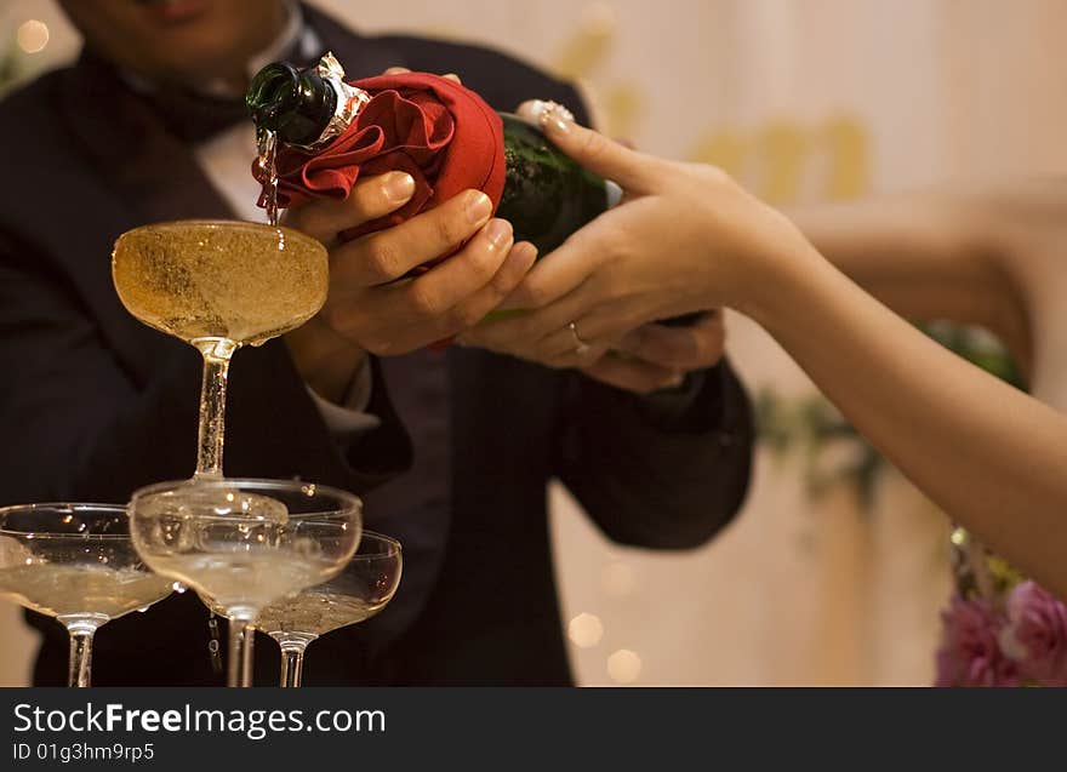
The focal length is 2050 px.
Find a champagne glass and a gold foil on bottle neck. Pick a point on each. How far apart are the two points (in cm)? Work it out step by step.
Champagne glass: at (218, 296), depth ≈ 83.1 cm
Gold foil on bottle neck: at (344, 99), depth ≈ 86.5 cm
Difference in the image plane ≈ 9.7 cm
Depth difference = 86.5 - 83.1 = 3.4 cm
Total distance = √(difference in the image plane² + depth difference²) = √(9.7² + 3.4²) = 10.3 cm
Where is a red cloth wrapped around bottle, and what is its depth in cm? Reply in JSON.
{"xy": [405, 143], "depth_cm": 89.2}
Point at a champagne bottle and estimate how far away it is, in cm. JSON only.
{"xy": [529, 153], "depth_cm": 100.3}
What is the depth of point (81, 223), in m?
1.28
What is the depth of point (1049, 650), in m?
1.06
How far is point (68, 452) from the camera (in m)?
1.16
